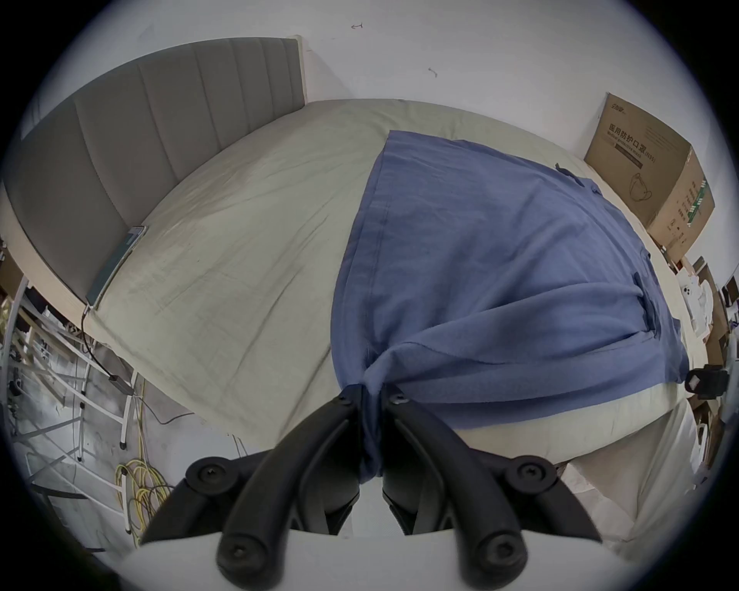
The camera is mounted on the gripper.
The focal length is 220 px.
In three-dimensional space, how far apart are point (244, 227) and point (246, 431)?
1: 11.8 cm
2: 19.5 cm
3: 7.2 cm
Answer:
2: 19.5 cm
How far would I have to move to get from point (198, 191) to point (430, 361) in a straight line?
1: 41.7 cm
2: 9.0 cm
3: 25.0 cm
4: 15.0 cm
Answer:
1: 41.7 cm
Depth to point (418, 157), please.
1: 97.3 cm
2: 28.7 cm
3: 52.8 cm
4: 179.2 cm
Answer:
2: 28.7 cm
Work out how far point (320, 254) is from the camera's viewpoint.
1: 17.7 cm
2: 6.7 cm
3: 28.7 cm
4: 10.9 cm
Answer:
1: 17.7 cm
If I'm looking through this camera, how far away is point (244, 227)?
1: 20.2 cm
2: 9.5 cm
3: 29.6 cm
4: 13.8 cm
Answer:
1: 20.2 cm
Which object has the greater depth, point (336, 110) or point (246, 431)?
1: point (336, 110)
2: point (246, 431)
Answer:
1: point (336, 110)
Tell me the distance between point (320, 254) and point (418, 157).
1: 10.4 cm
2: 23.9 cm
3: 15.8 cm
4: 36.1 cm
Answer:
2: 23.9 cm
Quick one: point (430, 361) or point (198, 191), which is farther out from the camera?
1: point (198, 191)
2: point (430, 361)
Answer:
1: point (198, 191)
